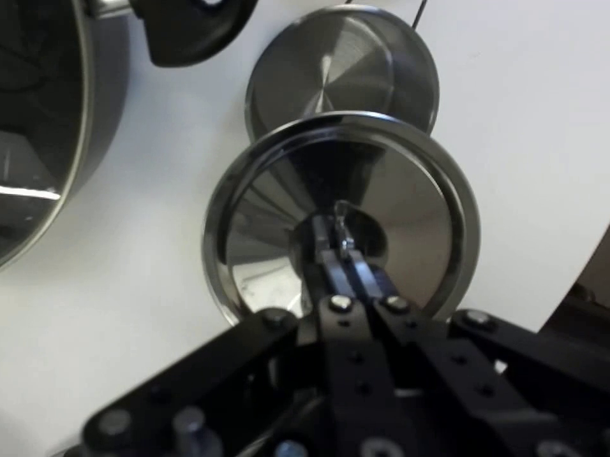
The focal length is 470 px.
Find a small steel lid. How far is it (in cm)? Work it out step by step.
Pixel: (353, 160)
Endpoints: (206, 219), (476, 210)
Apparent span = √((476 − 206)² + (219 − 210)²) = 270 px
Physical span ≈ 9.9 cm
Distance = focal length × physical span ÷ apparent span = 470 × 9.9 ÷ 270 = 17.2 cm
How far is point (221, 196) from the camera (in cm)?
17.8
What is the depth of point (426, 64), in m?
0.219
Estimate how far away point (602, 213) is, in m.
0.321
